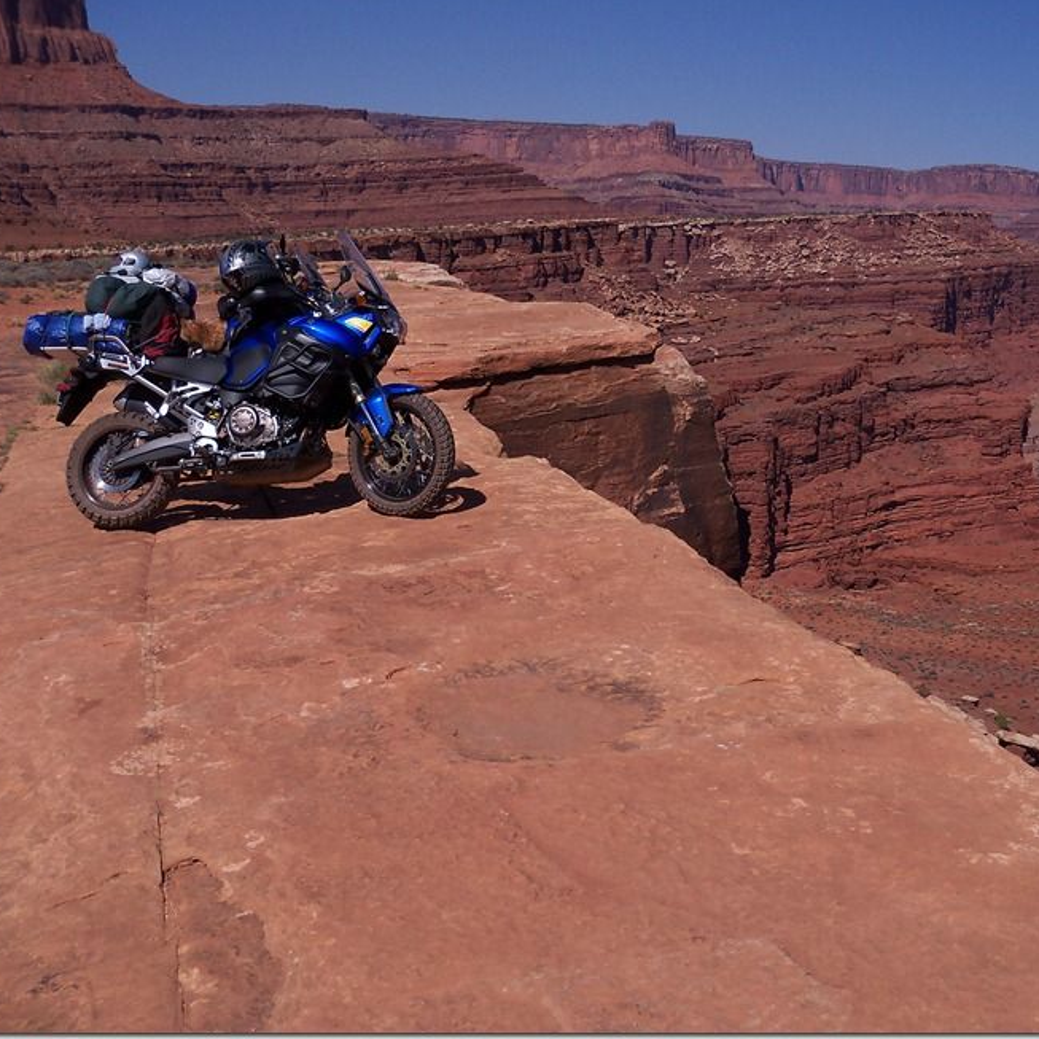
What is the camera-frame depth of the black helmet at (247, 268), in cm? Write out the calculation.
Opposite edges: (219, 277), (274, 256)
Real span parallel to the image plane ≈ 28.9 cm
Span in the image = √((274 - 219)² + (277 - 256)²) = 59 px
Focal length ≈ 1080 px
Depth = focal length · real span / span in the image = 1080 · 28.9 / 59 = 529.0 cm
